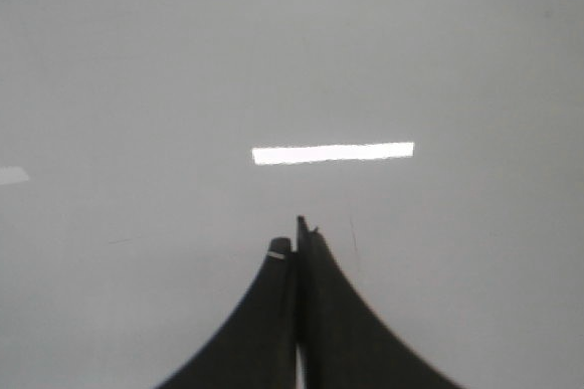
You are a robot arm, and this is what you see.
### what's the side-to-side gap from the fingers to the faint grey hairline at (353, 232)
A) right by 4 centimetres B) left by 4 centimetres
A)

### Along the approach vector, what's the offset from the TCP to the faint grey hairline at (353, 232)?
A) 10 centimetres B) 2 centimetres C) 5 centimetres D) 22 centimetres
D)

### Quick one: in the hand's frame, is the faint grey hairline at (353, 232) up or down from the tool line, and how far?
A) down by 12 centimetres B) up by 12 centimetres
A)

